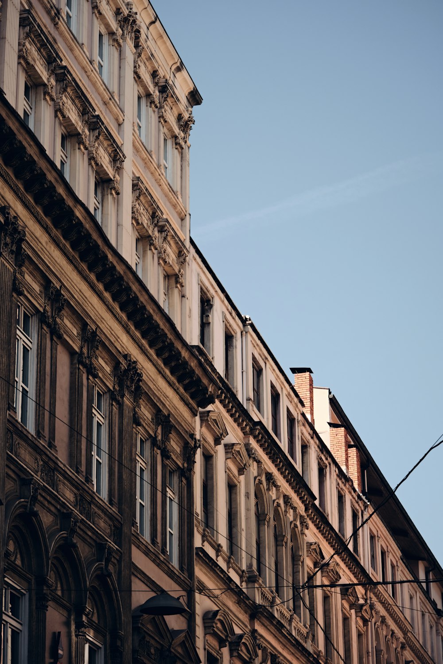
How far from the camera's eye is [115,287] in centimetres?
2903

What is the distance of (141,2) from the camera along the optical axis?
34.3 metres

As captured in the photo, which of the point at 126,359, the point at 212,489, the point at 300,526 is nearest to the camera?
the point at 126,359

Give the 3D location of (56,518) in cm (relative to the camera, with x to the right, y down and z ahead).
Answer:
(-301, 342, 2470)

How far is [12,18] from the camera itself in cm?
2616

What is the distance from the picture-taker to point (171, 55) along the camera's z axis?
36.8 m

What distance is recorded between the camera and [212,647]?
34.3 metres

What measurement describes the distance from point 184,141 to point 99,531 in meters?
15.0

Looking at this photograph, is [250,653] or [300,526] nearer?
[250,653]

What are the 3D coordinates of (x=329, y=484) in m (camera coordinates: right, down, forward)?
(4.14, 5.86, 51.78)

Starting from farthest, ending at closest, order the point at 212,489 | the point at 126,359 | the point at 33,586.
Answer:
the point at 212,489 > the point at 126,359 > the point at 33,586

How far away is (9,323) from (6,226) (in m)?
1.79

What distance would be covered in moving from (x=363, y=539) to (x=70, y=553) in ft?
110

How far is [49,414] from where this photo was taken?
25266 mm

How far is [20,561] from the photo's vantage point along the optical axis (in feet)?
76.3

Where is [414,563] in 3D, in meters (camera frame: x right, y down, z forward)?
(10.56, 12.70, 73.88)

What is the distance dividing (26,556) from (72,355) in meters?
4.98

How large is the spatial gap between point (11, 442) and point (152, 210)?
12179 millimetres

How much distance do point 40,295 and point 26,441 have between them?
314cm

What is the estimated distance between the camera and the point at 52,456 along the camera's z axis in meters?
24.7

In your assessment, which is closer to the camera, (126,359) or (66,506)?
(66,506)

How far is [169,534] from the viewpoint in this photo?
3209 cm

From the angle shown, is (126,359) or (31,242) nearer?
(31,242)
